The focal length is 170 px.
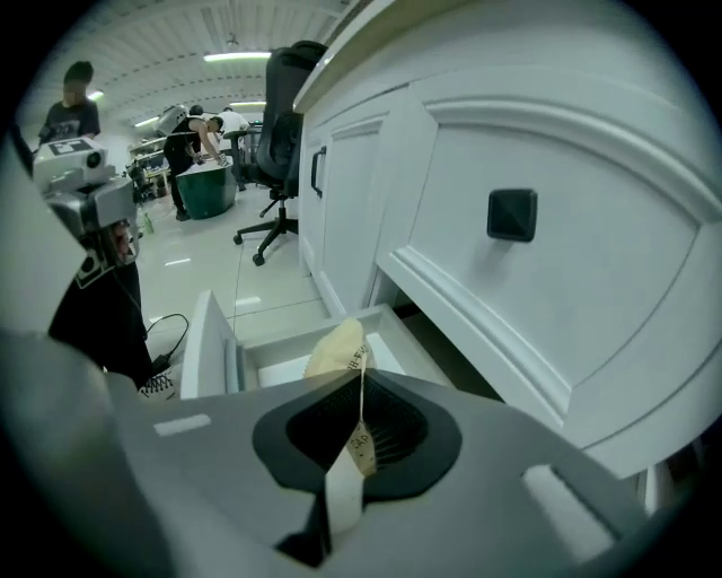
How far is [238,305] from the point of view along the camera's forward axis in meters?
0.682

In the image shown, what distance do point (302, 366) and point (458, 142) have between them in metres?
0.308

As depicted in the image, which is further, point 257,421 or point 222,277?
point 222,277

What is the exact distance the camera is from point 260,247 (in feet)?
3.002

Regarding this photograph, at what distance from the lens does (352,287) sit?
1.094 ft

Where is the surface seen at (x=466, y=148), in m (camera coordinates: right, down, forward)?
(0.072, -0.096, 0.088)

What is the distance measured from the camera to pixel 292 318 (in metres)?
0.680

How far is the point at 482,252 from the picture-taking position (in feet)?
0.333

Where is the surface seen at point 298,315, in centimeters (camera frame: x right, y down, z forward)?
(-27.3, 12.2, 69.6)

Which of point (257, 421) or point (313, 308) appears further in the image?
point (313, 308)

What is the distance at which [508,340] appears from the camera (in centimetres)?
9.0

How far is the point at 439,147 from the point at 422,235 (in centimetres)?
7.9

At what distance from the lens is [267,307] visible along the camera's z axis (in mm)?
702

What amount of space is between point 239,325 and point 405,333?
68.2 centimetres

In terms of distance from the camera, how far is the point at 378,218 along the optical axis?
0.206 m

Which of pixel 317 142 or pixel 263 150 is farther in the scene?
pixel 263 150

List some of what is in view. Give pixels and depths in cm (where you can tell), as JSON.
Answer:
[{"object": "small square black knob", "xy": [512, 215], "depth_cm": 7.2}, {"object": "thin cream-coloured packet", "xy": [339, 350]}]

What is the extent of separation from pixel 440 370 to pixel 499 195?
0.210 metres
